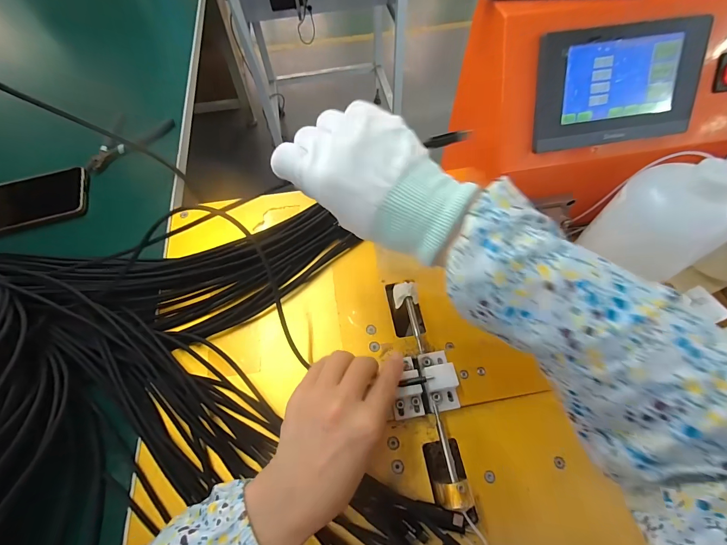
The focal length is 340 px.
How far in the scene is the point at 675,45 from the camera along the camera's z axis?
0.265m

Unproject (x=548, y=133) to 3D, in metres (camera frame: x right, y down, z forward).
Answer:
(0.152, -0.115, 0.279)

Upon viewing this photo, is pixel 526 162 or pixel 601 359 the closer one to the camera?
pixel 601 359

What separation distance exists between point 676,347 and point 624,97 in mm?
216

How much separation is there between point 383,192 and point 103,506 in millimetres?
325

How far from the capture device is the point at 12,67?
1.210m

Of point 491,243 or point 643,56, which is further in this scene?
point 643,56

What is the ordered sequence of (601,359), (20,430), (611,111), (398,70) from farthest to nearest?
(398,70)
(611,111)
(20,430)
(601,359)

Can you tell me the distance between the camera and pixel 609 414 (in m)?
0.199

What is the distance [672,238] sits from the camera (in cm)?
27.0

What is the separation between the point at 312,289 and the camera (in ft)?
1.182

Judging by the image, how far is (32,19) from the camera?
118.3 centimetres

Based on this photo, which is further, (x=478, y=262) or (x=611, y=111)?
(x=611, y=111)

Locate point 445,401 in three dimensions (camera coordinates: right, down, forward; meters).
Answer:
(0.071, 0.111, 0.292)

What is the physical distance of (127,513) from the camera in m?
0.264

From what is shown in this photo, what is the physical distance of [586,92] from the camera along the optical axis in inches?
10.70

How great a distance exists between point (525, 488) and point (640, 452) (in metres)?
0.114

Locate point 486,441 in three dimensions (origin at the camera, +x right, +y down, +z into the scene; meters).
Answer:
(0.106, 0.145, 0.291)

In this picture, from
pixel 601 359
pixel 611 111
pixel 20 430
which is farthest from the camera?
pixel 611 111

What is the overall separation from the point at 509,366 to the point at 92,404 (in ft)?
1.216

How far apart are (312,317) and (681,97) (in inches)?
14.64

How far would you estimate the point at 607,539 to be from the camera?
0.823 feet

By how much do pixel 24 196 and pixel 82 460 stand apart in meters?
0.413
